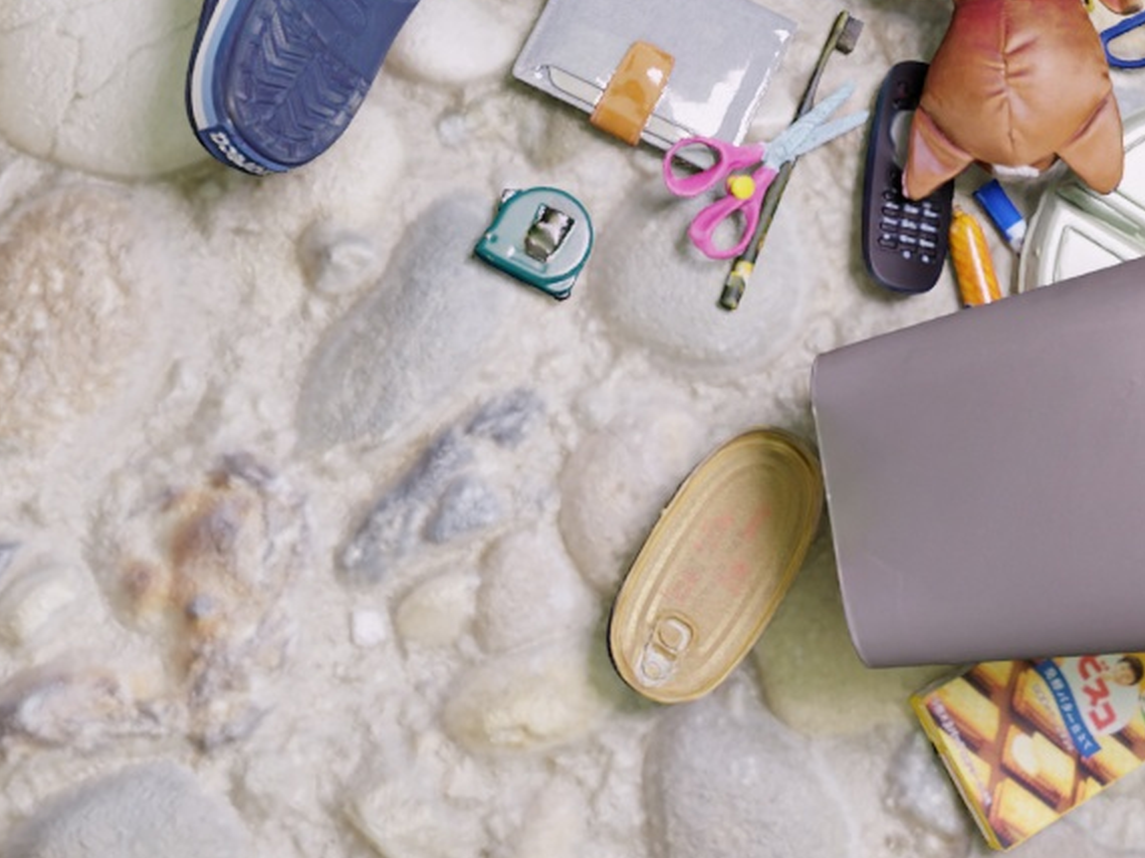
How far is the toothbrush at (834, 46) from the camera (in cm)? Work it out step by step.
Edge pixels: (853, 15), (719, 309)
Actual size parallel to the image plane ≈ 17.9 cm
Size in pixels = √((853 - 719)² + (309 - 15)²) = 323 px
Focal length ≈ 1840 px
Depth = focal length × actual size / size in pixels = 1840 × 17.9 / 323 = 102.0 cm
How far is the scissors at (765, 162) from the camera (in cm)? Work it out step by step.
Edge pixels: (674, 195), (868, 112)
Actual size parallel to the image plane ≈ 11.4 cm
Size in pixels = √((868 - 674)² + (195 - 112)²) = 211 px
Depth = focal length × actual size / size in pixels = 1840 × 11.4 / 211 = 99.4 cm
